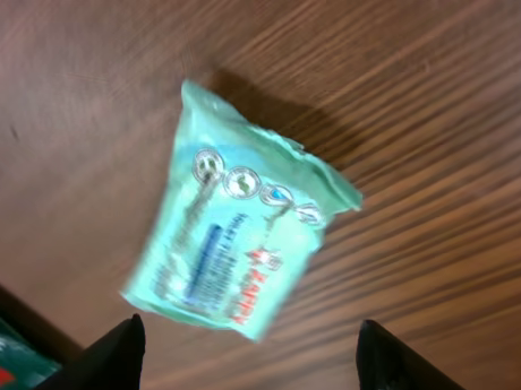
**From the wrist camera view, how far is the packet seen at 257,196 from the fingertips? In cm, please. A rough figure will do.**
7 cm

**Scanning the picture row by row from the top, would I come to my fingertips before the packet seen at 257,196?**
no

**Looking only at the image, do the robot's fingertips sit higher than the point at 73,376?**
yes

